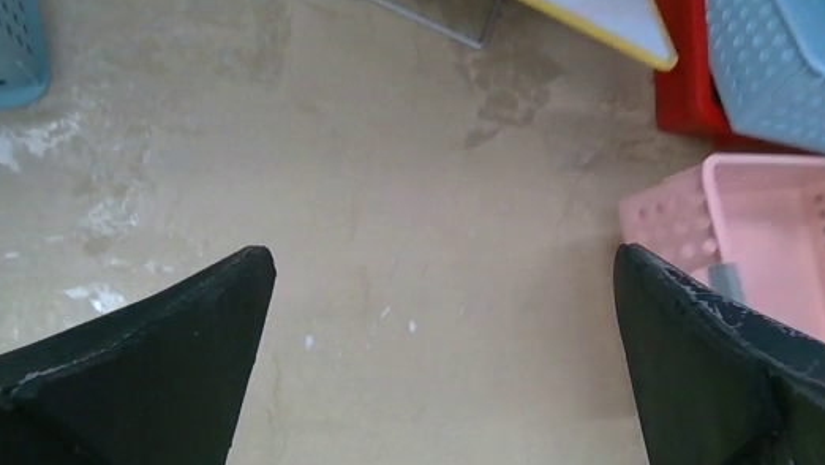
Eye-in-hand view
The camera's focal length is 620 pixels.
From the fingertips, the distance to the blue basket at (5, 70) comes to 34.7 cm.
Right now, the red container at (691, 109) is 38.1 cm from the gripper tips.
